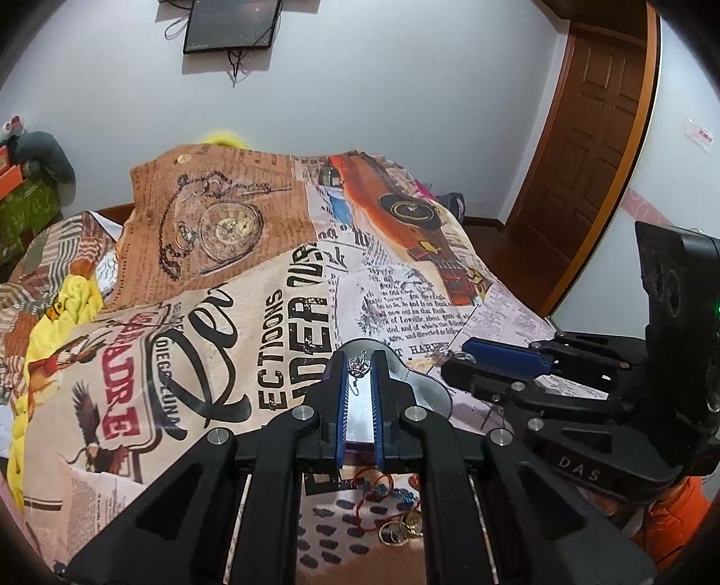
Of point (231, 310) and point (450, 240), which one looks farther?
point (450, 240)

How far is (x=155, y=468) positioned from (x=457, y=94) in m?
1.845

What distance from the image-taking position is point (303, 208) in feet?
1.618

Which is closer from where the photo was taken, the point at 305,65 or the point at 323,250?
the point at 323,250

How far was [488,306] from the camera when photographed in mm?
341

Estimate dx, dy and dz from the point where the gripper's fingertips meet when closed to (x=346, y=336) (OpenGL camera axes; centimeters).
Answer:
(-1.3, -1.1, -13.7)

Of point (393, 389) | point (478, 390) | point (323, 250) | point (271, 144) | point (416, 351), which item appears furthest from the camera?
point (271, 144)

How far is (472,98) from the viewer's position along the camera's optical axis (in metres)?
1.281

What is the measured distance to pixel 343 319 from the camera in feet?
0.921

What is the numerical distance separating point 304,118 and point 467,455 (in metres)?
1.424

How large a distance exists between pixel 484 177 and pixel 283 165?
1625mm

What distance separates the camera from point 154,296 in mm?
372

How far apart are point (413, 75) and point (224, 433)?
160.7 cm

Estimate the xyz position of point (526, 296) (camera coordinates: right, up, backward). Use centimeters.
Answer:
(101.7, -4.1, -147.6)

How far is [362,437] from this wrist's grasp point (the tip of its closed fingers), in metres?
0.059

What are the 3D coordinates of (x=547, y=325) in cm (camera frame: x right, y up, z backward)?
(26.5, -5.0, -32.3)

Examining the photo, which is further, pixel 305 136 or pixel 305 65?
pixel 305 136

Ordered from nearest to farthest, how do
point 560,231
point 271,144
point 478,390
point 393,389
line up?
point 393,389 < point 478,390 < point 271,144 < point 560,231

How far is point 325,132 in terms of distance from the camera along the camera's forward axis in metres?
1.228

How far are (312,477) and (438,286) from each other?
0.876 ft

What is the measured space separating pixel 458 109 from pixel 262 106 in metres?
1.112

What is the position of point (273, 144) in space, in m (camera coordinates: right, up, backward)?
(-0.429, 0.717, -1.180)

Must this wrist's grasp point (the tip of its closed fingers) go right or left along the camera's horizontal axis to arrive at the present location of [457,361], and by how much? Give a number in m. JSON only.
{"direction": "right", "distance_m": 0.055}

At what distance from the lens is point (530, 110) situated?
1420 millimetres

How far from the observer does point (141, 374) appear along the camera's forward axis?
175 mm

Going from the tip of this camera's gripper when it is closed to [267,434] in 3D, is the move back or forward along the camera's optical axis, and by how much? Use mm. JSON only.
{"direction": "back", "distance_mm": 62}

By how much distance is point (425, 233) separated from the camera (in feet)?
2.008
